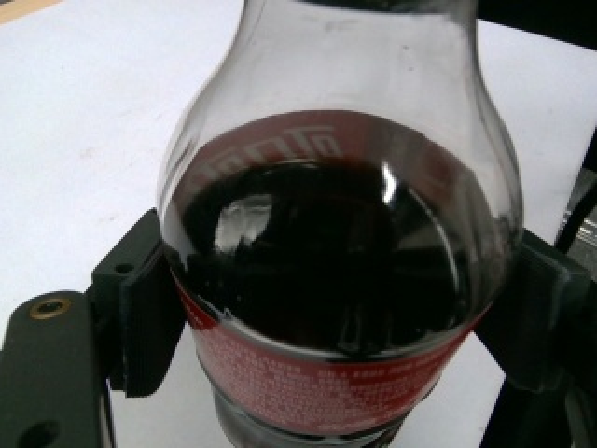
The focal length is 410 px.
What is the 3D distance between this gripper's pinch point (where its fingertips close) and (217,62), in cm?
29.2

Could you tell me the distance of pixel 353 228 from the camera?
62 millimetres

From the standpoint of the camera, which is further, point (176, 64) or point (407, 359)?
point (176, 64)

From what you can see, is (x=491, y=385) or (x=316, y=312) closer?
(x=316, y=312)

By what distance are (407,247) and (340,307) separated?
0.046ft

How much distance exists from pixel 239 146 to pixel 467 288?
0.04 meters

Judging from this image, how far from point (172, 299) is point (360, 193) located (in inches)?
1.99

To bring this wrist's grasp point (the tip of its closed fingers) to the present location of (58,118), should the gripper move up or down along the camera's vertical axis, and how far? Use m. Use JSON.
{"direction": "up", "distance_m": 0.080}

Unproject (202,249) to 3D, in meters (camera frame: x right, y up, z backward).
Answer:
(-0.016, -0.004, -0.068)

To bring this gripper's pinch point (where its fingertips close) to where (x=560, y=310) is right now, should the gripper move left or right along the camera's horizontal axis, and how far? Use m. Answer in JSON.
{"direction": "right", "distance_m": 0.042}

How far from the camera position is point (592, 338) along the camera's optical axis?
0.07 meters

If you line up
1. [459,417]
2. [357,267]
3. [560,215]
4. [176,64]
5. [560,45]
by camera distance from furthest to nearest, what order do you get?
[560,45] > [176,64] > [560,215] > [459,417] > [357,267]

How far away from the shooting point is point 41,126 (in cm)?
28.7

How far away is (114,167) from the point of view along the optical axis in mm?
264

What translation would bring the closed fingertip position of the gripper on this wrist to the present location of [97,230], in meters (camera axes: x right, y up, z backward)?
(-0.123, -0.002, -0.119)

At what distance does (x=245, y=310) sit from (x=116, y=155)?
0.799 ft

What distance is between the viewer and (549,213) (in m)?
0.26

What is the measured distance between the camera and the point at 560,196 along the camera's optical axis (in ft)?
0.89

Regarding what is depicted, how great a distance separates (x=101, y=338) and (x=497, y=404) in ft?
0.58

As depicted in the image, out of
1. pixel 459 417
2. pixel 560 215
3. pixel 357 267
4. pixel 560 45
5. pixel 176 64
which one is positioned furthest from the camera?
pixel 560 45

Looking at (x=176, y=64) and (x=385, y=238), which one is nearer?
(x=385, y=238)

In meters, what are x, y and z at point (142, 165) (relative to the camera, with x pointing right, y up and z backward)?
(-0.104, 0.039, -0.267)

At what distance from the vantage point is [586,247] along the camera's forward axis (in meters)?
1.08

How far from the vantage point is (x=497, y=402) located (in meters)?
0.18

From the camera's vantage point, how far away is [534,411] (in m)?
0.18

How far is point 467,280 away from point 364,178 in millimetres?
25

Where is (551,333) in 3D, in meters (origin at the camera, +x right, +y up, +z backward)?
(0.048, -0.021, -0.078)
